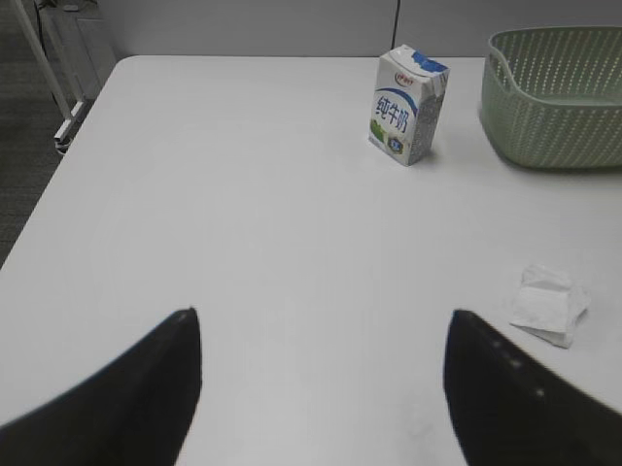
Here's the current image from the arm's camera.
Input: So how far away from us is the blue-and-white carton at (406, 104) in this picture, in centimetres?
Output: About 47.6 cm.
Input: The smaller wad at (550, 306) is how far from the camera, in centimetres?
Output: I'd estimate 38.4 cm.
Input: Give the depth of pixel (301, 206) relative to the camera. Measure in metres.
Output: It's roughly 0.481 m from the lens.
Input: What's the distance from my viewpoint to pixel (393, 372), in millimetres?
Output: Maybe 364 mm.
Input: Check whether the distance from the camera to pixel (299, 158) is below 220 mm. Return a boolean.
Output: False
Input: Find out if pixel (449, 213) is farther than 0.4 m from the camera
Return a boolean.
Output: True
